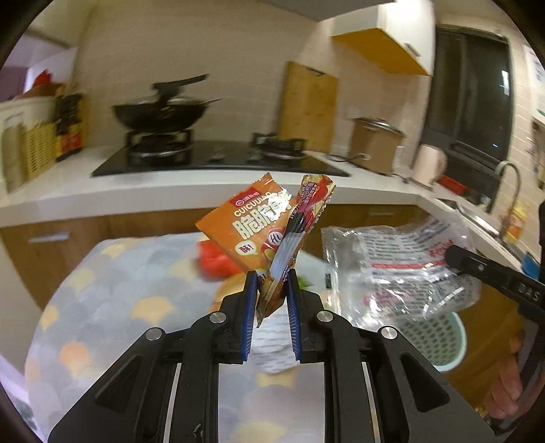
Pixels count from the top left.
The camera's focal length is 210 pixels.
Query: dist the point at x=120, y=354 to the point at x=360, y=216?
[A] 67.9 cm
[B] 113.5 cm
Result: A
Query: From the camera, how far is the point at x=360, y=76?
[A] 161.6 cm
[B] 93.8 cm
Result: B
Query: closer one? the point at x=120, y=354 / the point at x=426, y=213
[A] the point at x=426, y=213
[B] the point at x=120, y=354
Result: B
